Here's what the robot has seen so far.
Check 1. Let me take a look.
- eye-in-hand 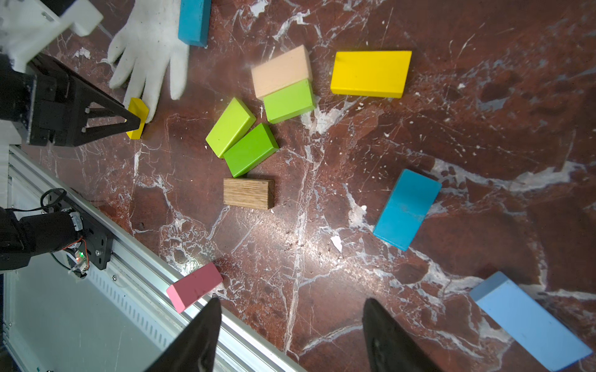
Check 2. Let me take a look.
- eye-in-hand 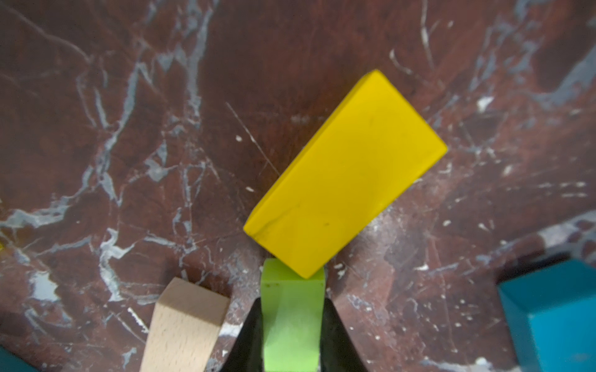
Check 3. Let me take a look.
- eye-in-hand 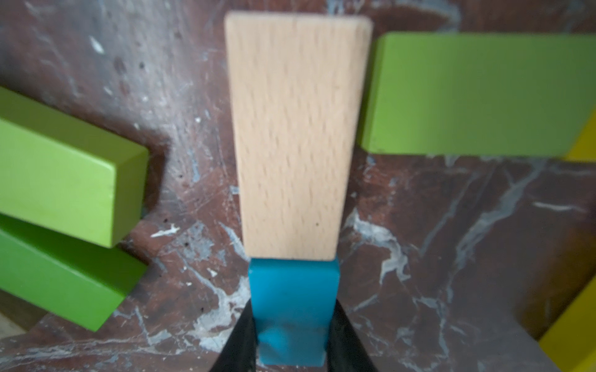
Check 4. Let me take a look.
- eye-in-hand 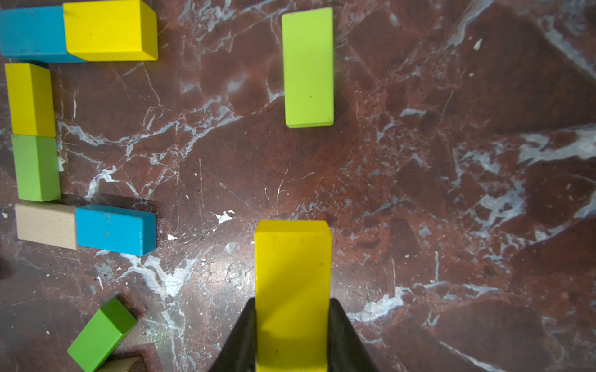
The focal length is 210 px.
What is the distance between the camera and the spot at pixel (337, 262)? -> 0.154 meters
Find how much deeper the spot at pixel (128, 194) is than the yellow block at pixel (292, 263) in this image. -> 0.092 meters
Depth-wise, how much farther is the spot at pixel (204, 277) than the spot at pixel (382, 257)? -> 0.024 meters
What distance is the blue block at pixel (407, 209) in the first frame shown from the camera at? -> 0.175 meters
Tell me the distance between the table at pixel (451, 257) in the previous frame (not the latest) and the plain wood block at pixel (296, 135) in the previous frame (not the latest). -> 0.082 meters
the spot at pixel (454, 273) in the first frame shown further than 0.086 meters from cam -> yep
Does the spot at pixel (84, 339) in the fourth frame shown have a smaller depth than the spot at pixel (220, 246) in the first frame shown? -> yep
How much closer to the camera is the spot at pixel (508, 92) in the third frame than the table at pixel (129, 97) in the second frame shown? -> 0.028 meters
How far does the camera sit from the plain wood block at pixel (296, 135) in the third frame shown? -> 0.050 meters
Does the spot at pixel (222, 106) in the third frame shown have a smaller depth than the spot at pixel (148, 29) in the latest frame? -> yep
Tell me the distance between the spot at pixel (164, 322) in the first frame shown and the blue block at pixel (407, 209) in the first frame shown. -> 0.376 meters
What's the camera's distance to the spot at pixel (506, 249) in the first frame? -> 0.164 meters
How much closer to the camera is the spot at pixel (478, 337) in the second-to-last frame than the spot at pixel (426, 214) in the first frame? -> 0.063 meters
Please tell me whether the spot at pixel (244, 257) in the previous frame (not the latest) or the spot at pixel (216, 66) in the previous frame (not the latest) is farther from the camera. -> the spot at pixel (244, 257) in the previous frame (not the latest)
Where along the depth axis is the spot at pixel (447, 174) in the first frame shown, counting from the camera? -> 0.174 meters
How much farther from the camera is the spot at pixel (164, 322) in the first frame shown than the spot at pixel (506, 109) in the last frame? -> 0.199 meters
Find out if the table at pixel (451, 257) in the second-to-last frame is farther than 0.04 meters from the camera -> yep
